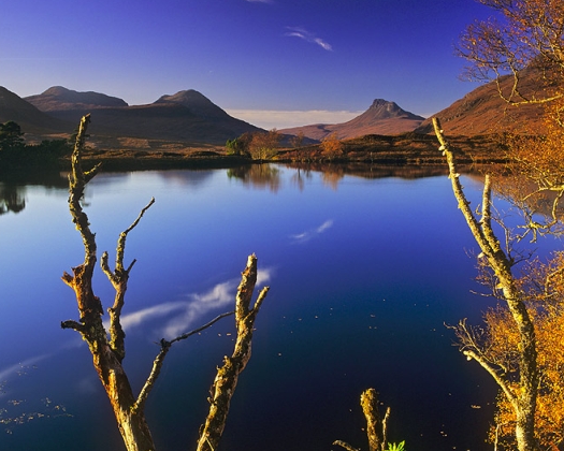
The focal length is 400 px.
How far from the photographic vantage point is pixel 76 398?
1904 centimetres

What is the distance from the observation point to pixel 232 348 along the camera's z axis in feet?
74.8

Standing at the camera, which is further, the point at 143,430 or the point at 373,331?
the point at 373,331

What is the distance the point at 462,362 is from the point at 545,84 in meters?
15.6

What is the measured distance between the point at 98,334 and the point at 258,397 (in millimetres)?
14347

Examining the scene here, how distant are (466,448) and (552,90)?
13.6 m

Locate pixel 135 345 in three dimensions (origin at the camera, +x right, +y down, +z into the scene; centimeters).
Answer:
(-850, 697, 2391)

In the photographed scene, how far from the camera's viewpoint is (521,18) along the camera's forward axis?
9774mm

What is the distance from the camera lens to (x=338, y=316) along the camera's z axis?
27147 mm

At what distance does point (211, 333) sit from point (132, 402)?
19.0m

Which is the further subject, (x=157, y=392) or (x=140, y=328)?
(x=140, y=328)

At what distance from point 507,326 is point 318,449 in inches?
535

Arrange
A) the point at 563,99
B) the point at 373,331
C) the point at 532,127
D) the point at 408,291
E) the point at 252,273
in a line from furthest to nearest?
the point at 408,291 > the point at 373,331 > the point at 532,127 > the point at 563,99 > the point at 252,273

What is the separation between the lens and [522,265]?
33.9m

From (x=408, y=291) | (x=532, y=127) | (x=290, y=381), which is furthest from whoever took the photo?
(x=408, y=291)

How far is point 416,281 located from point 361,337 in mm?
10997

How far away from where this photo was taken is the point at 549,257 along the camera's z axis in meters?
34.7

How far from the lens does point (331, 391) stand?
63.5ft

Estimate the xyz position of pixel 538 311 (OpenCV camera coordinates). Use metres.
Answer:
(16.57, 5.57, 25.10)

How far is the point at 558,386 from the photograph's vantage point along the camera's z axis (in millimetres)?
17691

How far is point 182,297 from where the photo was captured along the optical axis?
30.7m

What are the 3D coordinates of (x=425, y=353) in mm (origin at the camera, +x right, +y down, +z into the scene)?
(8130, 7217, 22319)

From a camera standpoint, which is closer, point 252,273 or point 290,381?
point 252,273
